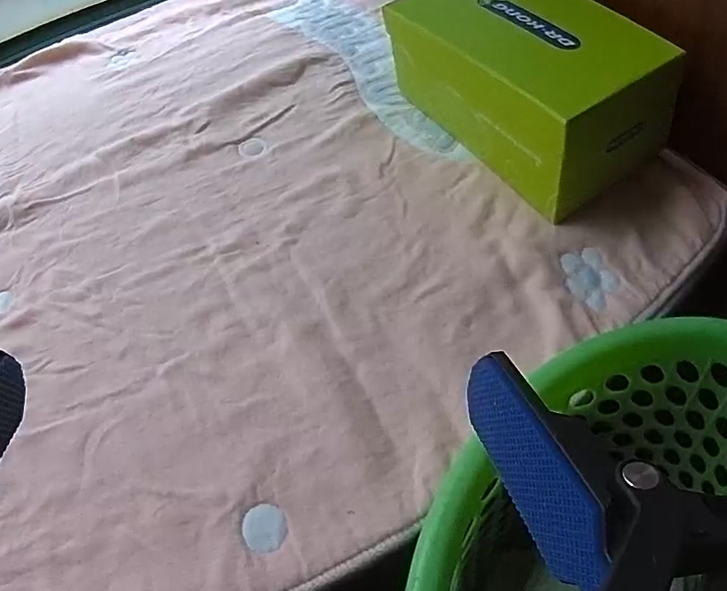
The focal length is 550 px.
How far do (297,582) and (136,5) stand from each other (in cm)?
76.0

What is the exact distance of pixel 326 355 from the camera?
12.14 inches

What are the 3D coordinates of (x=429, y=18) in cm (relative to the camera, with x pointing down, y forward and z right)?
(-20.5, 38.2, 5.8)

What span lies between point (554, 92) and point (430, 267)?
0.435ft

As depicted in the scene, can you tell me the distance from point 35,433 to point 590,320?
0.327 m

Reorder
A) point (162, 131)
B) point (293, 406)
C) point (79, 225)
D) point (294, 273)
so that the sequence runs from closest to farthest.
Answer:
1. point (293, 406)
2. point (294, 273)
3. point (79, 225)
4. point (162, 131)

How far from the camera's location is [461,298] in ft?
1.075

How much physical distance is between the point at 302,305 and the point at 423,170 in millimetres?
147

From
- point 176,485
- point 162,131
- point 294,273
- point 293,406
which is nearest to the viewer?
point 176,485

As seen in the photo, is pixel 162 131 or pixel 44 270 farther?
pixel 162 131

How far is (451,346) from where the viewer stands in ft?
1.009

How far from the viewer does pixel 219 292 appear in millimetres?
339

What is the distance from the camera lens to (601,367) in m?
0.262

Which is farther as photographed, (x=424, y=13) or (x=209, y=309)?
(x=424, y=13)

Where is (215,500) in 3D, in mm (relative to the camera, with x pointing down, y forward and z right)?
(104, 255, -68)

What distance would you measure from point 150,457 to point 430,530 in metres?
0.150

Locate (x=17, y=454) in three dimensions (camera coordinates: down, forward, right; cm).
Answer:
(10.1, 26.4, -19.0)

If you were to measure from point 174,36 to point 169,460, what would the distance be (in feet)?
1.741

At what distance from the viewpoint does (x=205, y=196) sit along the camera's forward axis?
398 millimetres

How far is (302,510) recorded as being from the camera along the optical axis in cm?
25.3

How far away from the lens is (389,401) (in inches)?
11.35

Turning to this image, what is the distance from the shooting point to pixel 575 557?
0.246ft

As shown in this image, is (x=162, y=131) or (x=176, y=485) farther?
(x=162, y=131)
